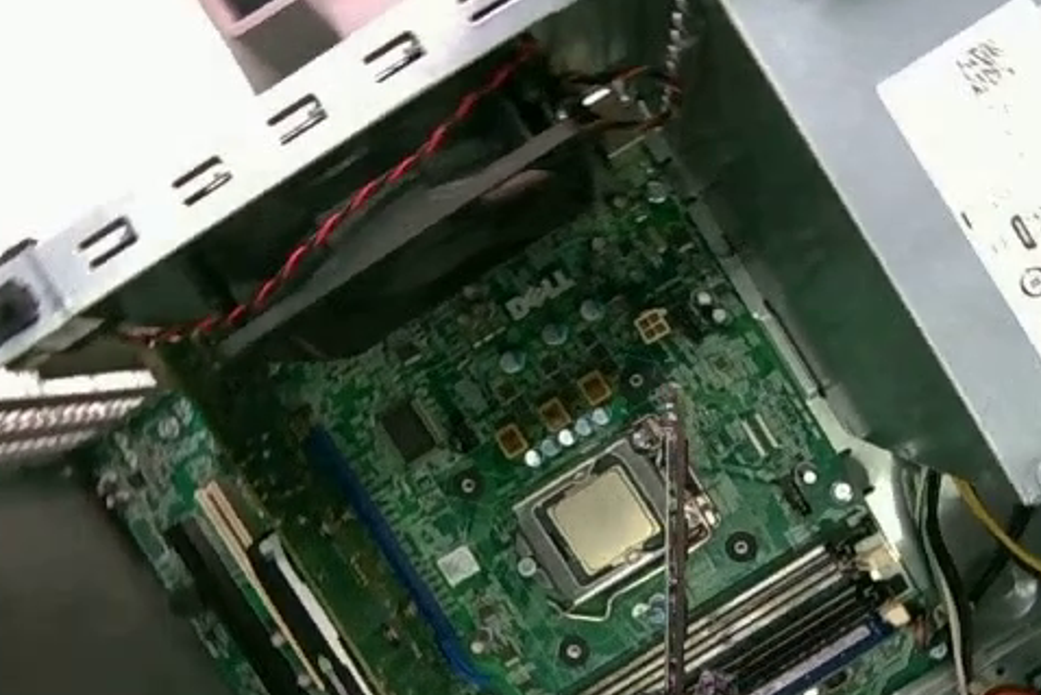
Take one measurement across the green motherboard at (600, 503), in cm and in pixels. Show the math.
Physical size ≈ 24.6 cm
Opposite edges: (224, 670), (810, 411)
Size in the image = √((810 − 224)² + (670 − 411)²) = 641 px
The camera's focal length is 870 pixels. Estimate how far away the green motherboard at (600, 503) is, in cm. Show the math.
Distance = focal length × physical size / size in the image = 870 × 24.6 / 641 = 33.4 cm
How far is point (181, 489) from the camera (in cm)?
32.8
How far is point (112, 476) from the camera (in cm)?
32.7
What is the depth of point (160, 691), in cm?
29.7
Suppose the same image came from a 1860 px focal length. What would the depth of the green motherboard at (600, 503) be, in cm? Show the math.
Distance = focal length × physical size / size in the image = 1860 × 24.6 / 641 = 71.4 cm
